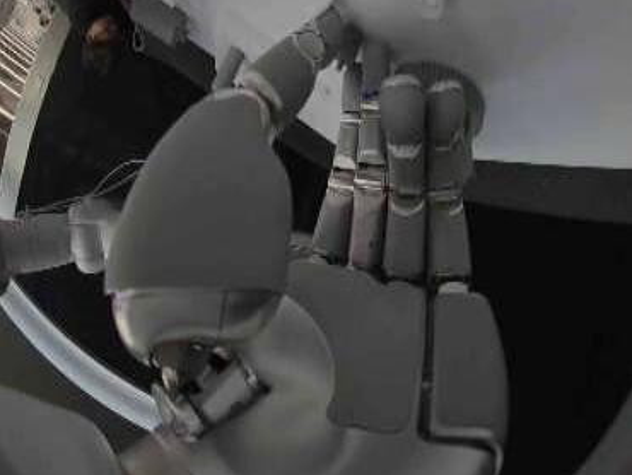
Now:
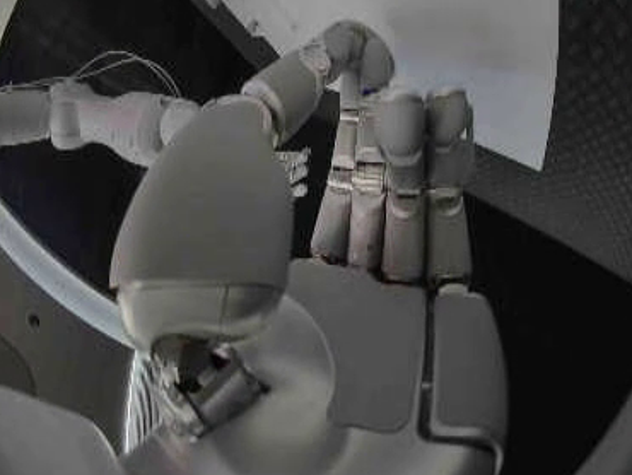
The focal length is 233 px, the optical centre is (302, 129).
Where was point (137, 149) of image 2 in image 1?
hidden
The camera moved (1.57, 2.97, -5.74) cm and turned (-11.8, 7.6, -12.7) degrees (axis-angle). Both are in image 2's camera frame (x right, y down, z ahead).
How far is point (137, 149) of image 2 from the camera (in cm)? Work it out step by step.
In image 1: hidden, so can't triangulate
Depth ≈ 35.0 cm
